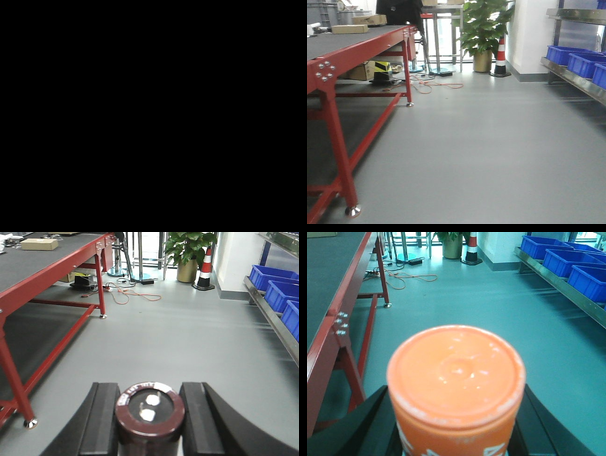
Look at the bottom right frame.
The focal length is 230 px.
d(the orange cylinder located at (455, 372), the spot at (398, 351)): 3.2 cm.
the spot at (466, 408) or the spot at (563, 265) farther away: The spot at (563, 265).
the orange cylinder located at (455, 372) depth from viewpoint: 8.6 cm.
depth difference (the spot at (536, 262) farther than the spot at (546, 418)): 216.7 cm.
